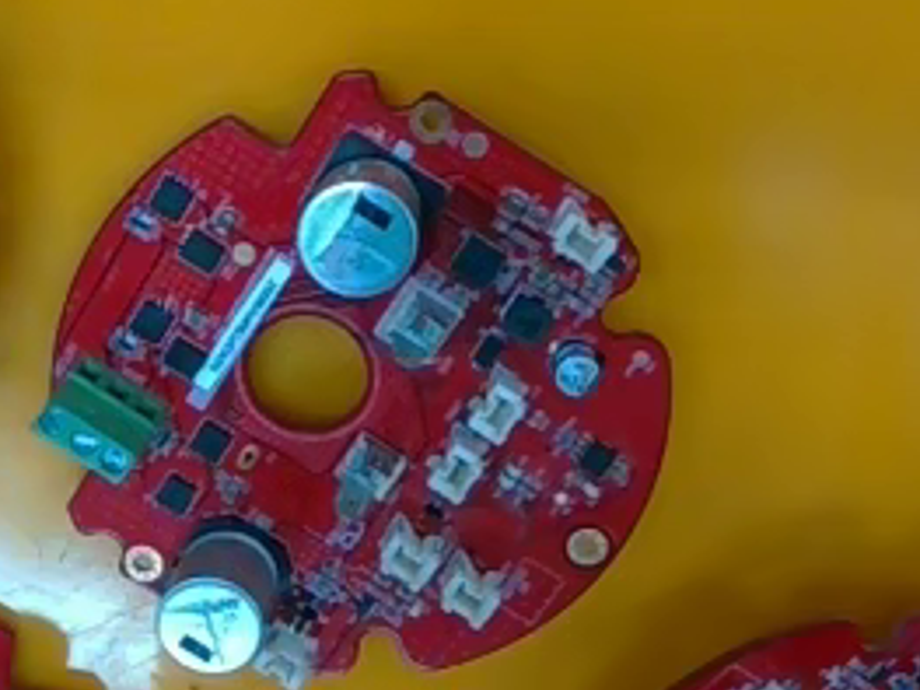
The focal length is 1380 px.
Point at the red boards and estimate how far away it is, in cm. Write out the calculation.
Pixel: (362, 373)
Opposite edges: (79, 486), (622, 289)
Apparent size = √((622 − 79)² + (486 − 289)²) = 578 px
Actual size ≈ 8.8 cm
Depth = focal length × actual size / apparent size = 1380 × 8.8 / 578 = 21.0 cm
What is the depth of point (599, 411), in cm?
20.2
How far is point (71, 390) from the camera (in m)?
0.199
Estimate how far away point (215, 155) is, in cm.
19.8
